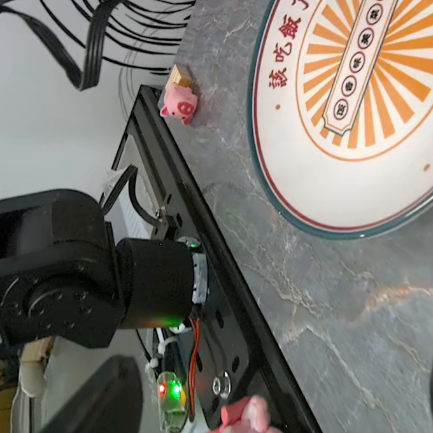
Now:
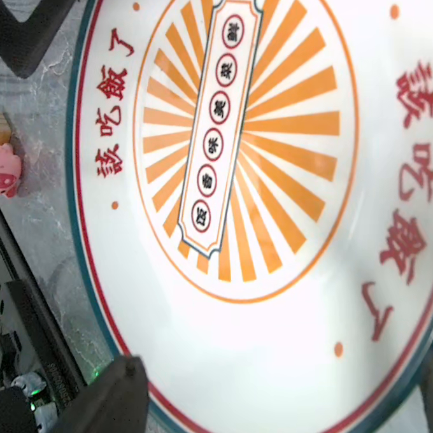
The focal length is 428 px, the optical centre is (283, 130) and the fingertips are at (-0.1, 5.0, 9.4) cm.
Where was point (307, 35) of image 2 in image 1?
out of view
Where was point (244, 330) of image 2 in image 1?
[363, 172]
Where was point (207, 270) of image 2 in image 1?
[339, 143]
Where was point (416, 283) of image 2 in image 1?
out of view
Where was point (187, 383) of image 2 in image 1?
[319, 205]
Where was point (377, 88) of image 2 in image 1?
out of view
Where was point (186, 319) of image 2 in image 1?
[321, 174]
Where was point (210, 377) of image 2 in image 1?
[335, 200]
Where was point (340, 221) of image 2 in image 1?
out of view
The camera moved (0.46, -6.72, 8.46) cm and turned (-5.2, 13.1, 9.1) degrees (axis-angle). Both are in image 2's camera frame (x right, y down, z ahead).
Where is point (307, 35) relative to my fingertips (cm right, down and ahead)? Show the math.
In image 1: out of view, so can't triangulate
Depth ≈ 13.9 cm
Right of the camera ≈ 0.8 cm
Down from the camera ≈ -2.9 cm
Offset = (right, down, depth) − fingertips = (0.8, -2.9, 13.9) − (-0.1, 5.0, 9.4) = (0.9, -7.9, 4.5) cm
Would closing now pinch that exact spot? no
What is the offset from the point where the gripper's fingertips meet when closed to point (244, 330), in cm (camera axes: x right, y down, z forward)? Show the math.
In image 1: (363, 172)
Lens distortion: small
With the camera's turn undone = (363, 172) rotated by (5.2, -13.1, -9.1) degrees = (267, 127)
Disparity in y = 127 − 330 = -203 px
Pixels from centre = 127 − 130 = -3 px
Depth = (focal length × move down − pixels from centre × move ahead) ÷ disparity = (428 × (-6.72) − (-3) × 8.46) ÷ (-203) = (-2876.16 − (-25.38)) ÷ (-203) = -2850.78 ÷ (-203) = 14.0 cm
Right of the camera ≈ -1.3 cm
Down from the camera ≈ 6.1 cm
Offset = (right, down, depth) − fingertips = (-1.3, 6.1, 14.0) − (-0.1, 5.0, 9.4) = (-1.2, 1.1, 4.6) cm
Would closing now pinch that exact spot? no
